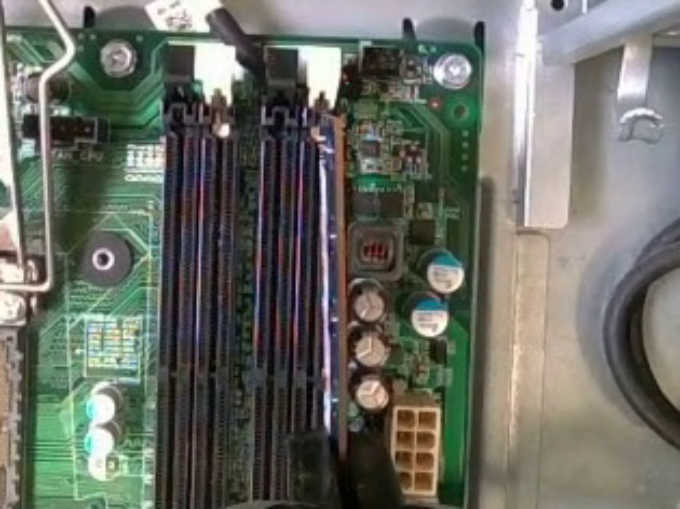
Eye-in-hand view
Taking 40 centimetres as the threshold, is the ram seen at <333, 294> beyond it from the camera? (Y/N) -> N.
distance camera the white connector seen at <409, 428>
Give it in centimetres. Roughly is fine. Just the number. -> 18
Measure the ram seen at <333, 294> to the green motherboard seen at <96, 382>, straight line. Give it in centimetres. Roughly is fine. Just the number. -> 6
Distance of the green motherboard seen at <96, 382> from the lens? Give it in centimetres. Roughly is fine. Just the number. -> 19
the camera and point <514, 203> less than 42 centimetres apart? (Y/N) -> Y.
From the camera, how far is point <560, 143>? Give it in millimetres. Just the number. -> 193
